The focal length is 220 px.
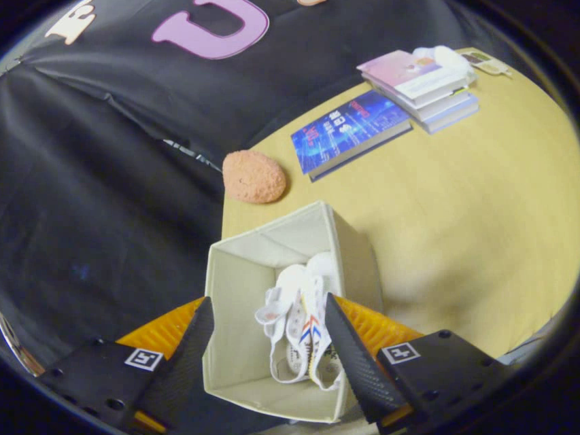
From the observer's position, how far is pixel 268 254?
355mm

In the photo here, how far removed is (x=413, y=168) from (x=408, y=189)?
4.9cm

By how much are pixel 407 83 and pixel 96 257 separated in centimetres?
84.8

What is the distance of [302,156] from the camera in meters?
0.497

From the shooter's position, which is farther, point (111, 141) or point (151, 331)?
point (111, 141)

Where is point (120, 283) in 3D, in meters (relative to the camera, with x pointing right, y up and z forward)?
(-0.436, -0.200, 0.433)

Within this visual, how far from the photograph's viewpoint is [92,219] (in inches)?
16.54

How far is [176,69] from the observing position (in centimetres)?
48.7

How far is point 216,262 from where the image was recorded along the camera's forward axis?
1.071 ft

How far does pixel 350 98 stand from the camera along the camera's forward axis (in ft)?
1.837

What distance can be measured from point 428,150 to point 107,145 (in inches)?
34.21

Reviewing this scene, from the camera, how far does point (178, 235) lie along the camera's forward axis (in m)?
0.659

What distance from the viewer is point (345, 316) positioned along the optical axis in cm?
11.3

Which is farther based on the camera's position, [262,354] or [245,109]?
[245,109]

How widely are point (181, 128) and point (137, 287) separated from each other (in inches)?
25.31

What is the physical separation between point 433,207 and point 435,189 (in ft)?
0.121

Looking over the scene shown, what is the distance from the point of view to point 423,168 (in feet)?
1.123

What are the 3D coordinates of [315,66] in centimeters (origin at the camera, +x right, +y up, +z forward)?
(9.8, 55.9, 55.9)

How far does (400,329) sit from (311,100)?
2.657 feet

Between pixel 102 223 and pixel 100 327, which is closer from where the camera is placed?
pixel 100 327

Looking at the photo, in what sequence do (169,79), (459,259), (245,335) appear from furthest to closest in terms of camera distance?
(169,79) → (245,335) → (459,259)

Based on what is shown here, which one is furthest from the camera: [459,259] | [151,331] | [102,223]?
[102,223]

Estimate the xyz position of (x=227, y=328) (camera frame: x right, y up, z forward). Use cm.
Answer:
(-9.1, -19.3, 28.8)
